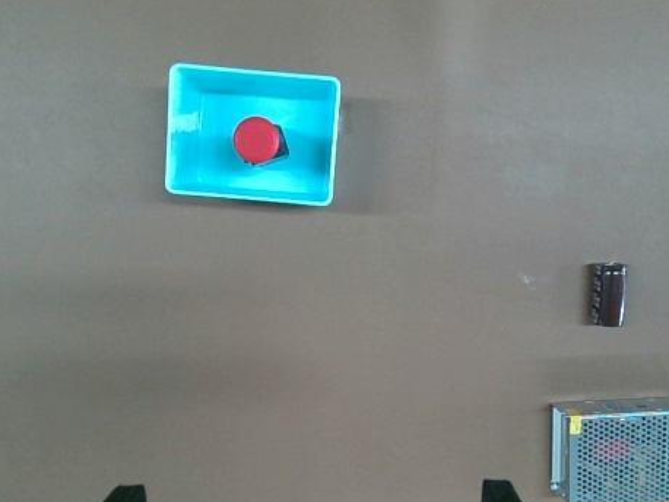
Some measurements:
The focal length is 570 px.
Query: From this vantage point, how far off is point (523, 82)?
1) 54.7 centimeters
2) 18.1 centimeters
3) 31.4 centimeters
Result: 1) 54.7 centimeters
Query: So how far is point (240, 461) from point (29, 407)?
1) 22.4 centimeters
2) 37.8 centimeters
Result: 1) 22.4 centimeters
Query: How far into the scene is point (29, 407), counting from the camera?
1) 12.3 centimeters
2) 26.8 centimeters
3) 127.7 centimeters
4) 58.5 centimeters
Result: 4) 58.5 centimeters
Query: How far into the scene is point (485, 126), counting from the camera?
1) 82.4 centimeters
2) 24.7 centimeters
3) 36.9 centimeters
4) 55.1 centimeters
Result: 4) 55.1 centimeters
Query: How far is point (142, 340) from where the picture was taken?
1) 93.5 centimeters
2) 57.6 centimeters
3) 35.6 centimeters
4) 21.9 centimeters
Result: 2) 57.6 centimeters
